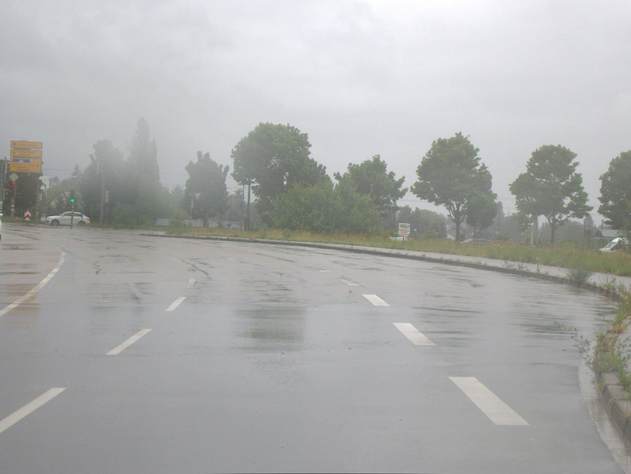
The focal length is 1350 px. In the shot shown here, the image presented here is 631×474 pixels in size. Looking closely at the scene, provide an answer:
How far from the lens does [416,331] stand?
1770cm

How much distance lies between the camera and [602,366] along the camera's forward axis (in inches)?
484

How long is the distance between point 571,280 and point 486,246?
18408 mm

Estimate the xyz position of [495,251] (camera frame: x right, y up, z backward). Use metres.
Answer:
(6.70, -0.51, -50.25)

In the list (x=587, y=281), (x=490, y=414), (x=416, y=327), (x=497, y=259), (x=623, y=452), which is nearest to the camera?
(x=623, y=452)

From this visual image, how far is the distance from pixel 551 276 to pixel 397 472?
1195 inches

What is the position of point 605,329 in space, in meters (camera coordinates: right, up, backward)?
(3.23, -1.03, -15.07)

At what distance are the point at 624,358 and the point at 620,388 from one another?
1.68m

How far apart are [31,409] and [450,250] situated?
4516cm

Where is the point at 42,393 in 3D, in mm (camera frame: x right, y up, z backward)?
(-2258, -1282, -11151)

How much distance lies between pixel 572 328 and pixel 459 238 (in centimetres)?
4589

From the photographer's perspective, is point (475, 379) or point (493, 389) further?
point (475, 379)

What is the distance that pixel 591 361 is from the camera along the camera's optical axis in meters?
12.4

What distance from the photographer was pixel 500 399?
1120 centimetres

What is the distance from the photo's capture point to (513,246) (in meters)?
48.6

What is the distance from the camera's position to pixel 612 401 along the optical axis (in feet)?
34.2

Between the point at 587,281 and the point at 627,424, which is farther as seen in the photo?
the point at 587,281

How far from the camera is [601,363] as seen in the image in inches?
486

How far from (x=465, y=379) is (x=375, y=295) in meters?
11.4

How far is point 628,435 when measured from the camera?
31.6 ft

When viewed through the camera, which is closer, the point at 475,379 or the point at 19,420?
the point at 19,420

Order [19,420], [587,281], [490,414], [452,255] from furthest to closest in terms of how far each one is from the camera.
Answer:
1. [452,255]
2. [587,281]
3. [490,414]
4. [19,420]

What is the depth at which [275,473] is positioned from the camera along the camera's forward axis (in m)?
7.96
